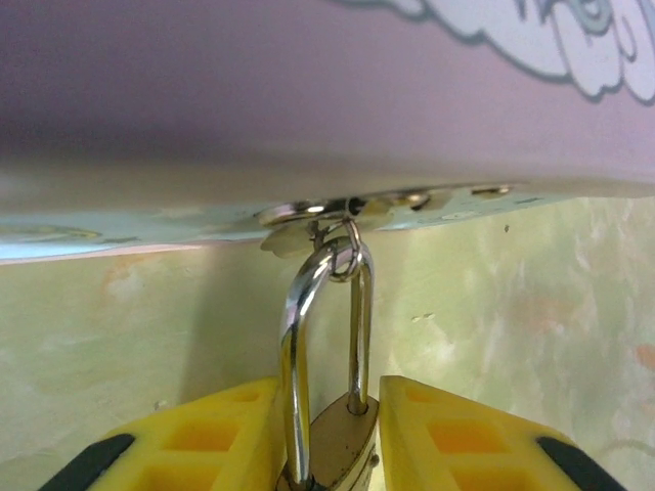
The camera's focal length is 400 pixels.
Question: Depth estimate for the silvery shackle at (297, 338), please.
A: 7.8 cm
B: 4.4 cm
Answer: A

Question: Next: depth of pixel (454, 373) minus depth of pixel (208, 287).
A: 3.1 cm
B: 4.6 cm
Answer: B

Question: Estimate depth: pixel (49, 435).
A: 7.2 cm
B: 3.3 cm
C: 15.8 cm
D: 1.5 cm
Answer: A

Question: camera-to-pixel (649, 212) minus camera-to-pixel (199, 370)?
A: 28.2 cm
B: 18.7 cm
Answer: B

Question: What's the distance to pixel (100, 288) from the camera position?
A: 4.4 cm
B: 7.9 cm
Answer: B

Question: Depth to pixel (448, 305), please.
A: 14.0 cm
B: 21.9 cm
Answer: A

